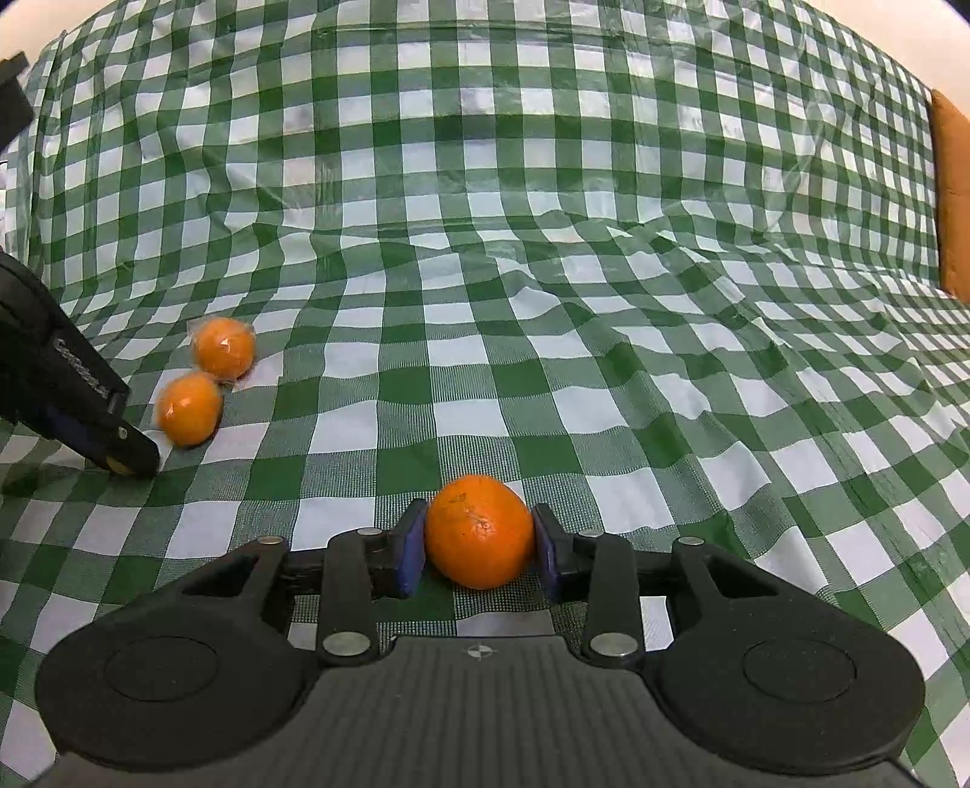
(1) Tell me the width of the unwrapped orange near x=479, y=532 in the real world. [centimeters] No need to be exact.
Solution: about 3cm
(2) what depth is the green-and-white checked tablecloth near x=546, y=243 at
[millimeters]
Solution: about 380mm
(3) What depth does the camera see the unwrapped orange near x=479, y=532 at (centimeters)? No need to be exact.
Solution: about 12cm
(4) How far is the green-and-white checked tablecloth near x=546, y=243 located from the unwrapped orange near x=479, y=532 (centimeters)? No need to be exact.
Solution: about 32cm
